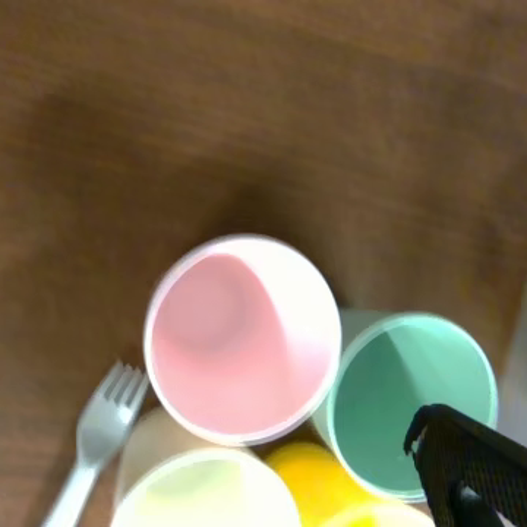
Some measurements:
Question: What vertical direction in the picture is the pale grey fork near [110, 412] from the yellow cup near [328, 495], up or down?
Answer: up

Question: In the displayed image, does the pale grey fork near [110, 412] lie down or up relative to the white cup near [204, 496]?
Answer: up

Question: If the pale grey fork near [110, 412] moves right, does it get farther from the gripper? Return a boolean.
Answer: False

